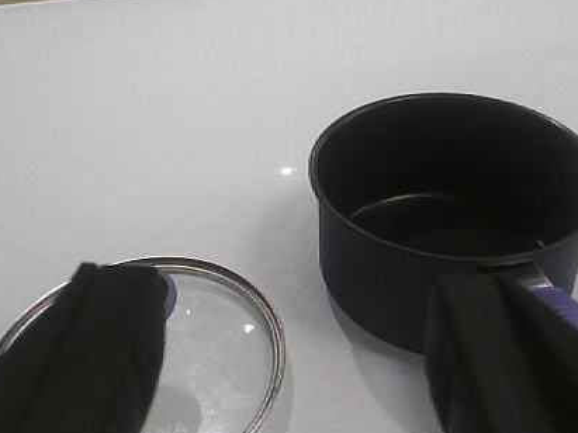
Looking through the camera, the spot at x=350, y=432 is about 371 millimetres away.
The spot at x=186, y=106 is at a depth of 635 millimetres.
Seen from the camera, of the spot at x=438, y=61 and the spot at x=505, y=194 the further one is the spot at x=438, y=61.
